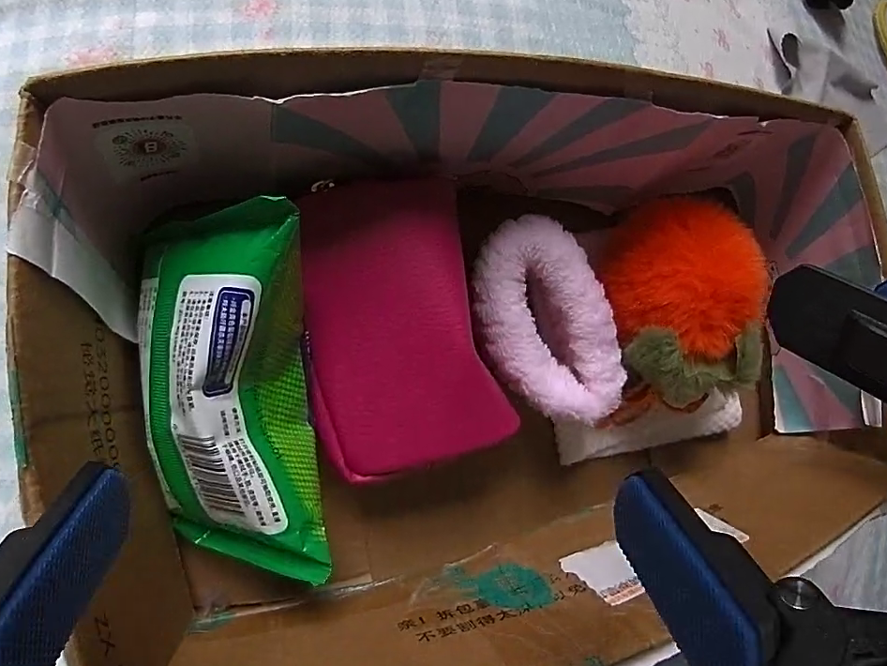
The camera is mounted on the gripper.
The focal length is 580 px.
[INFO] distance from camera to the open cardboard box: 15.5 cm
[INFO] object width the green wipes pack: 5.4 cm
[INFO] range to the magenta pouch: 19.2 cm
[INFO] range the open cardboard box at (562,632) to the green wipes pack at (234,388): 12.9 cm
[INFO] the orange plush ball/the grey cloth farther from lens: the grey cloth
[INFO] the green wipes pack z distance from camera: 17.4 cm
